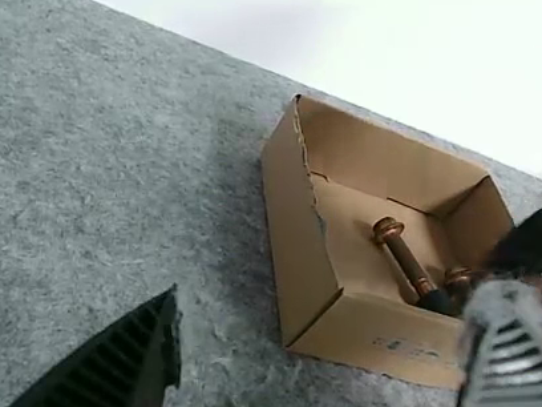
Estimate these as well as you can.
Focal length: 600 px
the spot at [428, 16] camera distance ... 480 mm.
the spot at [445, 146] camera range ... 555 mm.
less depth (the spot at [69, 241] vs the spot at [331, 85]) ... The spot at [69, 241].
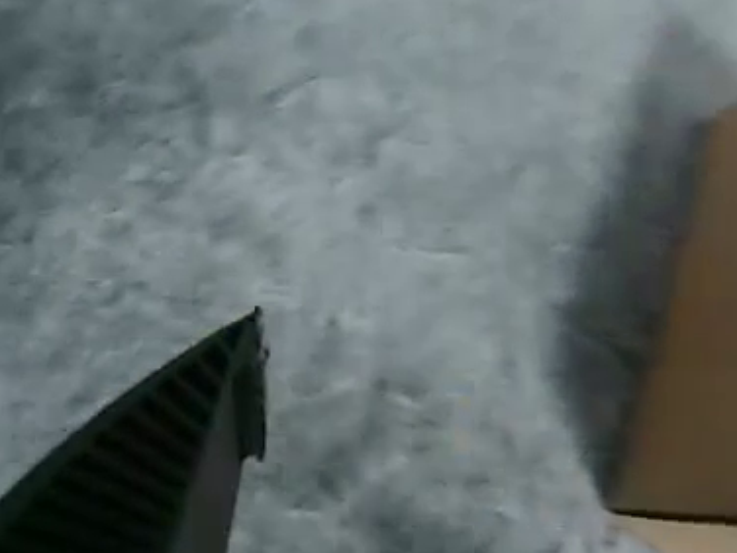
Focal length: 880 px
the spot at [659, 338] camera distance ... 269 mm.
the spot at [377, 395] camera range ... 215 mm.
less depth (the spot at [342, 138] vs the spot at [4, 142]) ... The spot at [4, 142].
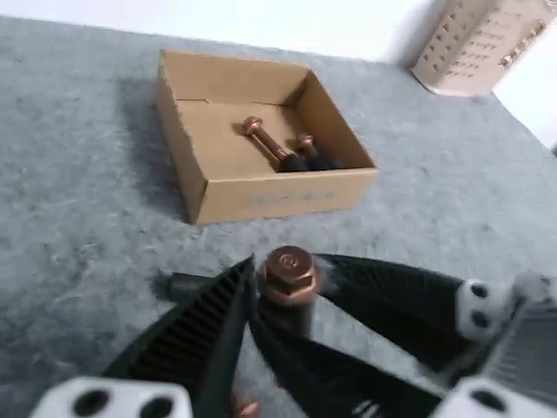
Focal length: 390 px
the spot at [83, 243] camera distance ... 254 mm.
the spot at [258, 39] camera range ... 504 mm.
less depth (the spot at [367, 229] vs the spot at [184, 374]) ... The spot at [184, 374].
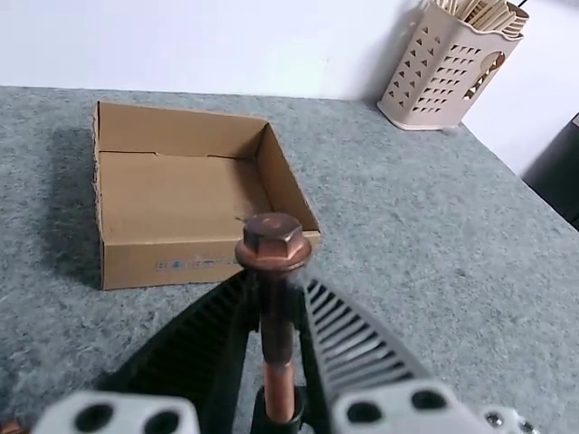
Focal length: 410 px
the spot at [343, 34] camera distance ... 528 mm.
the spot at [80, 259] camera range ... 288 mm.
less depth (the spot at [416, 122] vs the spot at [492, 341]) ... The spot at [492, 341].
